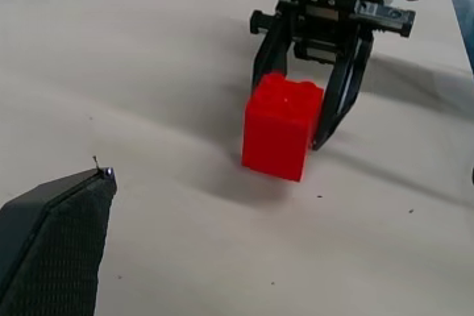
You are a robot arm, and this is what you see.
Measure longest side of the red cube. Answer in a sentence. I'd say 5.0 cm.
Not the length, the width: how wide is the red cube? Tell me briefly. Roughly 3.4 cm.
